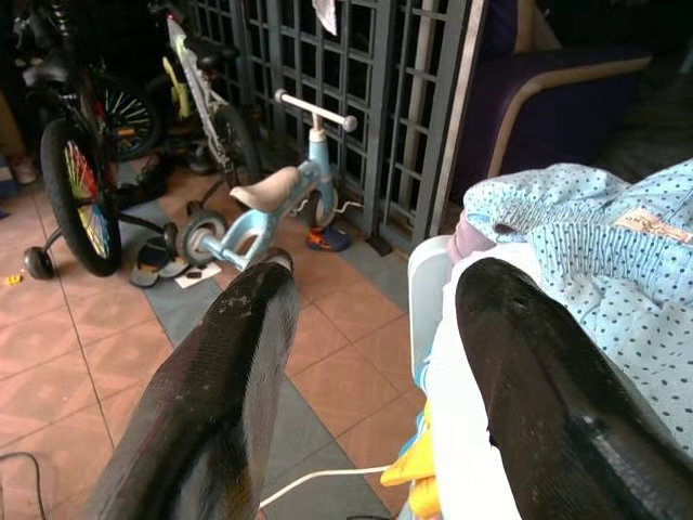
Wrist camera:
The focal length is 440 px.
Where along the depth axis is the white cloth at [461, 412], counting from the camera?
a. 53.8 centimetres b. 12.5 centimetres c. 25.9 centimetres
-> c
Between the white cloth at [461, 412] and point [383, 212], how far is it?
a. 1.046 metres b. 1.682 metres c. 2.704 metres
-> a
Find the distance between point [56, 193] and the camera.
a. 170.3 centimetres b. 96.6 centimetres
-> b
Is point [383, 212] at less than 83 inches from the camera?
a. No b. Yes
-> b
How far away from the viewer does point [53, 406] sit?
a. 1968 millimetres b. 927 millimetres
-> b
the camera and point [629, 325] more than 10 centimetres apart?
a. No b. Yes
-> b
